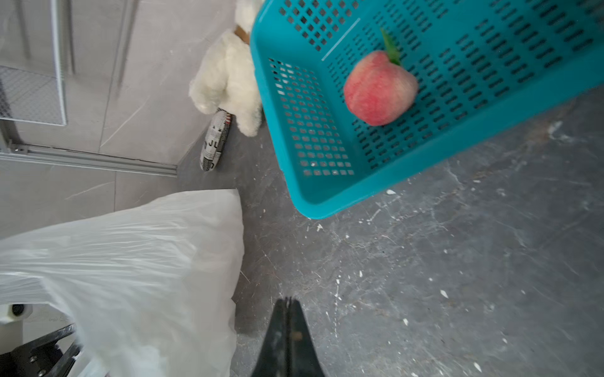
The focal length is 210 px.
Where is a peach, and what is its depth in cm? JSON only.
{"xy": [380, 88], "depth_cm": 19.7}
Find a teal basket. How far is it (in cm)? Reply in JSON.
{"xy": [498, 59], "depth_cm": 18.5}
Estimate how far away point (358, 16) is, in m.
0.28
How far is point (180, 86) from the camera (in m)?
0.51
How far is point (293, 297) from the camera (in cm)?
34.4
